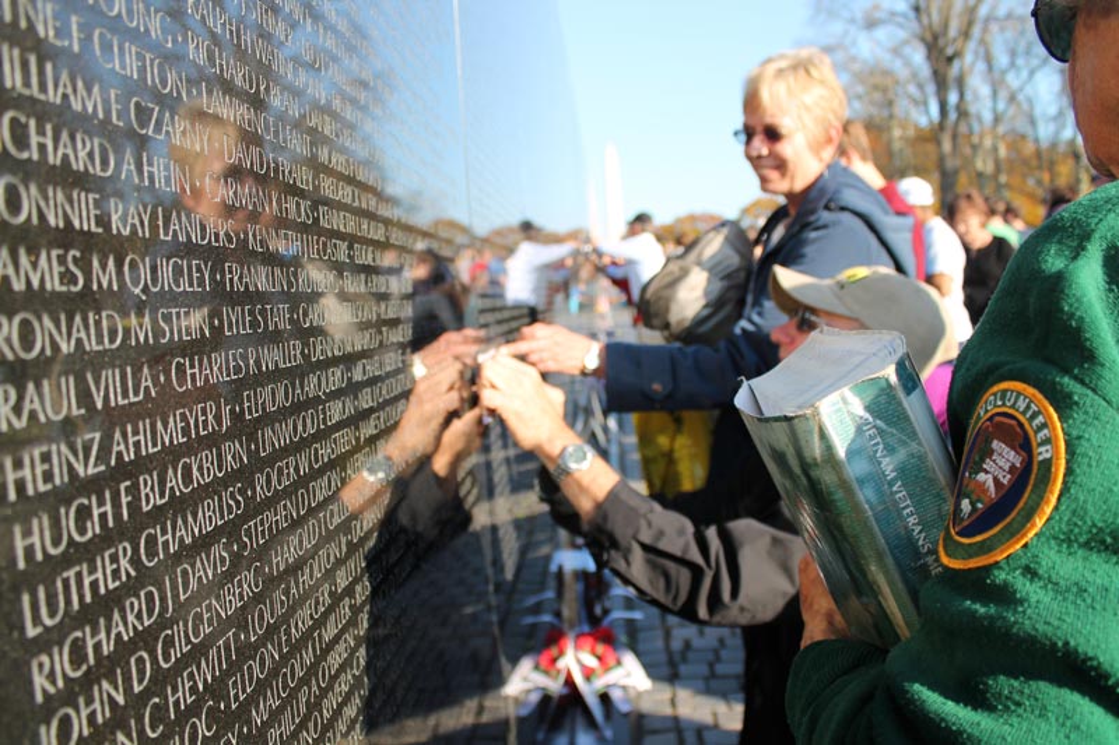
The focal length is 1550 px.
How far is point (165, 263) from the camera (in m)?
1.437
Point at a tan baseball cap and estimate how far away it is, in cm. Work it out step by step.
Pixel: (876, 306)
Edges: (774, 273), (954, 334)
Span in pixels = sqrt((954 - 774)**2 + (334 - 273)**2) = 190 px
Physical span ~ 26.0 cm
Depth = focal length * physical span / span in pixels = 1550 * 26.0 / 190 = 212.1 cm
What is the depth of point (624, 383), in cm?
264.1
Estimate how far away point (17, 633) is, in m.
1.262
